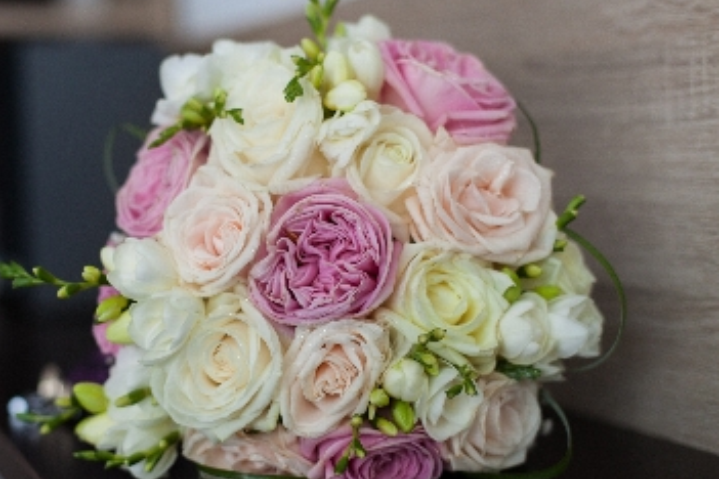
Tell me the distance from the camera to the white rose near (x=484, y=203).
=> 732 millimeters
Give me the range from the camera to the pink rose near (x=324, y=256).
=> 725 millimeters
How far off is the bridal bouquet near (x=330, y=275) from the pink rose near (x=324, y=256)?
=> 10 millimeters
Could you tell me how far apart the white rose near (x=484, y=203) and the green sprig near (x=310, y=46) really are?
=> 126 millimeters
